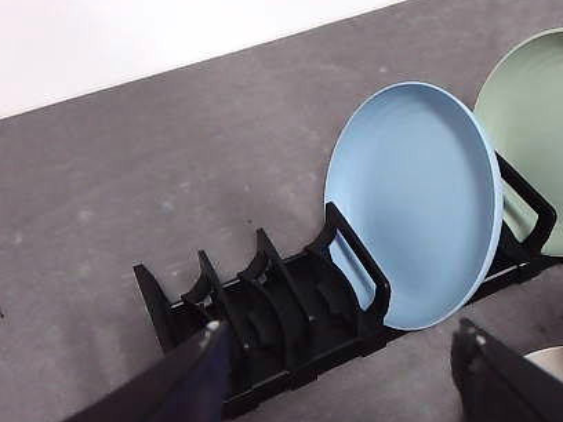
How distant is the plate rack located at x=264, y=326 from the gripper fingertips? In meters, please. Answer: I estimate 0.412 meters.
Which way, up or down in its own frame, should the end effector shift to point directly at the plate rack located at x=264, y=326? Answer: You'd move down.
